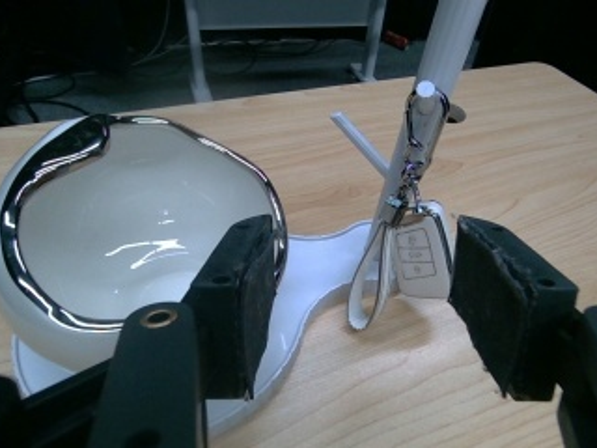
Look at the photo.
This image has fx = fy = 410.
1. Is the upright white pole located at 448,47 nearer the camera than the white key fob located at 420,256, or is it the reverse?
The upright white pole
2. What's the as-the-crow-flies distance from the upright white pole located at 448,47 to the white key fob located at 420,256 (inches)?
4.6 inches
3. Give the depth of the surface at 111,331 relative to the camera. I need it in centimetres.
15.8 centimetres
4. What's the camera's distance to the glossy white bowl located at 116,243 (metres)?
0.240 metres
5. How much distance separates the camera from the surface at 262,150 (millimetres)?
391 millimetres
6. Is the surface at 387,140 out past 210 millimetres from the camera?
Yes
